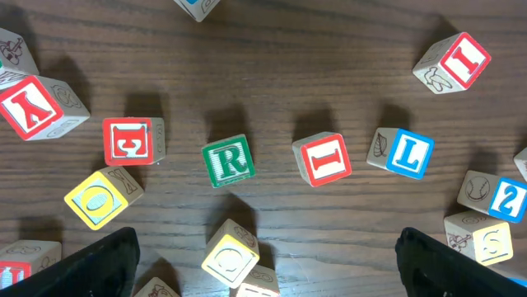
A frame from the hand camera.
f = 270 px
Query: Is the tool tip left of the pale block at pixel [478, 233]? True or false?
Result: true
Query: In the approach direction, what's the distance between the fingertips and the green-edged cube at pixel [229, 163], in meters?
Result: It's 0.085 meters.
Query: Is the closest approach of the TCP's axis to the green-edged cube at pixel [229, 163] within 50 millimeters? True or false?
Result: true
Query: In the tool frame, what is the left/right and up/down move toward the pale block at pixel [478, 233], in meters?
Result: You'd move 0.163 meters right and 0.074 meters down.
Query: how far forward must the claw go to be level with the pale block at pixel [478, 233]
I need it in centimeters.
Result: 8.2 centimeters or so.
